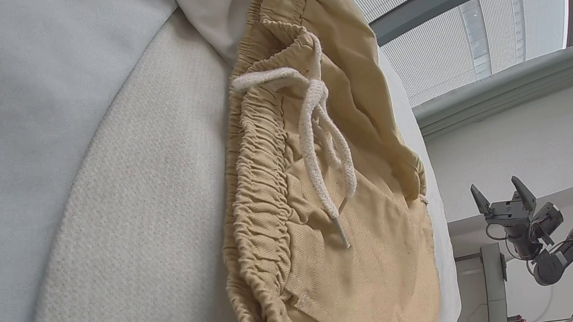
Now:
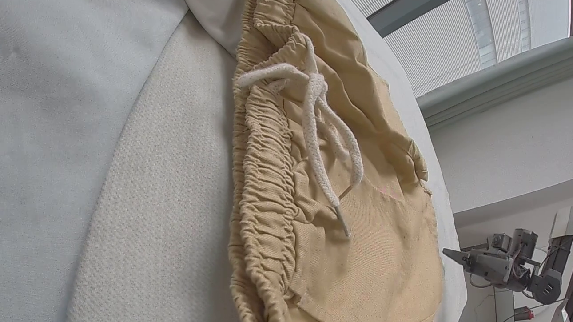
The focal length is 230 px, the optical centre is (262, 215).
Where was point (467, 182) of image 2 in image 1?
[461, 192]
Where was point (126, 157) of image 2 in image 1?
[91, 182]
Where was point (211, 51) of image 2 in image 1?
[201, 54]
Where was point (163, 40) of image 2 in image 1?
[145, 40]
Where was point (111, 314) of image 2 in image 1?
out of view
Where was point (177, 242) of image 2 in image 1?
[153, 286]
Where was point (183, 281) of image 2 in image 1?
out of view
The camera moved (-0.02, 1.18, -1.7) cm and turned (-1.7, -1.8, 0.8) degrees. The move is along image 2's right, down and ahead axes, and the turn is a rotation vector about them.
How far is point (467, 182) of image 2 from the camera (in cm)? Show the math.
In image 1: (461, 192)
Lens distortion: too large to triangulate
Depth ~ 145.9 cm
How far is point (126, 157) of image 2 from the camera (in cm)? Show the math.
In image 1: (91, 182)
Lens distortion: too large to triangulate
Depth ~ 8.6 cm
